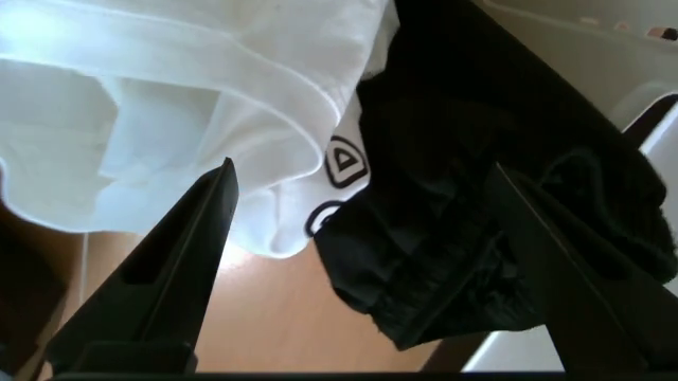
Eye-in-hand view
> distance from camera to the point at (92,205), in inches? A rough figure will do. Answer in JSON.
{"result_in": 9}
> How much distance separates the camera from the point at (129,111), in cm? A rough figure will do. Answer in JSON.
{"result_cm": 16}
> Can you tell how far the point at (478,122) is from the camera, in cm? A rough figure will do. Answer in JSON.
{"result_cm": 25}
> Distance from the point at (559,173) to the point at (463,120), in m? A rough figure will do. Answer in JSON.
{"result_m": 0.07}
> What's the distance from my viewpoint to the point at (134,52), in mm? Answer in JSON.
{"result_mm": 136}
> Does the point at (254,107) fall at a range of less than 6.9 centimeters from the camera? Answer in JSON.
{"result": false}
